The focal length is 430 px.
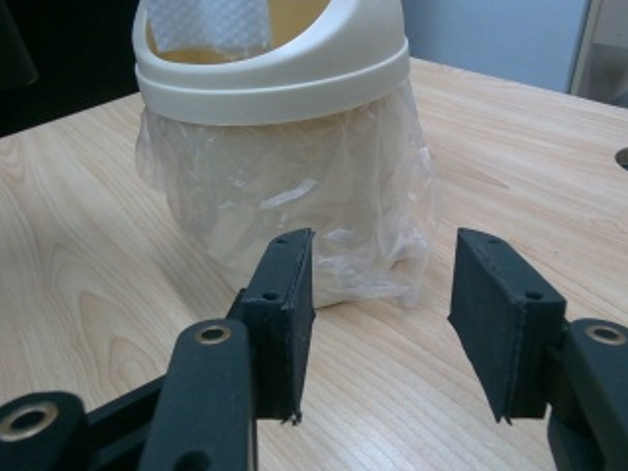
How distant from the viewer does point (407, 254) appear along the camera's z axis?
0.246 m

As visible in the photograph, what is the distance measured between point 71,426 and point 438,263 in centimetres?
23.8

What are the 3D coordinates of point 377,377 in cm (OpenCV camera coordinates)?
(3.2, 7.1, 21.2)

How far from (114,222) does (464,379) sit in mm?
290

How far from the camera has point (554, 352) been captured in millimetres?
69

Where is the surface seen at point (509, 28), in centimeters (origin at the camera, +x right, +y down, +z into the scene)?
(65.8, -69.9, 138.0)

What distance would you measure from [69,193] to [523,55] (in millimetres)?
1473

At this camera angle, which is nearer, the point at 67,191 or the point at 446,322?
the point at 446,322

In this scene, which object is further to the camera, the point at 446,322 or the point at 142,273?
the point at 142,273

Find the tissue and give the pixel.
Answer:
(209, 22)

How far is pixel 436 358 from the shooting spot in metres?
0.215

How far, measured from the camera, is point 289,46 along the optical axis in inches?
6.46

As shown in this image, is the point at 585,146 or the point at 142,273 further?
the point at 585,146

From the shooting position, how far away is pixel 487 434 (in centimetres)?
18.1

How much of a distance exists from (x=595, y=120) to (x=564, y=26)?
1.152 meters

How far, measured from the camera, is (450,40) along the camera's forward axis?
1560 millimetres

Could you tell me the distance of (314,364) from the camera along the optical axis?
8.82 inches

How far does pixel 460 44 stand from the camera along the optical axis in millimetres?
1538
